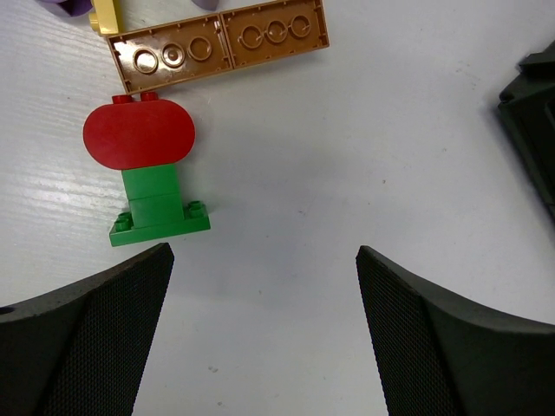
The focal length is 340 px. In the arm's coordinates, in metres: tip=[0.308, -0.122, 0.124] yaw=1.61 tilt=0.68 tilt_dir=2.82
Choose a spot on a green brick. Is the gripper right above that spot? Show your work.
Green brick: at (154, 181)
Where the gripper would land: (226, 196)
Gap right in the picture ≈ -0.048 m
Gap up in the picture ≈ 0.018 m
Picture right, in the arm's axes = (cos(yaw), sin(yaw)) = (cos(1.61), sin(1.61)) = (-0.039, 0.999)
Picture up, in the arm's axes = (-sin(yaw), cos(yaw)) = (-0.999, -0.039)
Move = gap right · picture right + gap up · picture up = -0.048 · (-0.039, 0.999) + 0.018 · (-0.999, -0.039) = (-0.016, -0.049) m
Goal = tip + move = (0.308, -0.122) + (-0.016, -0.049) = (0.292, -0.171) m
Length of the move = √((-0.016)² + (-0.049)²) = 0.052 m
Lined up (within 0.02 m)? 0.052 ≥ 0.02, so no
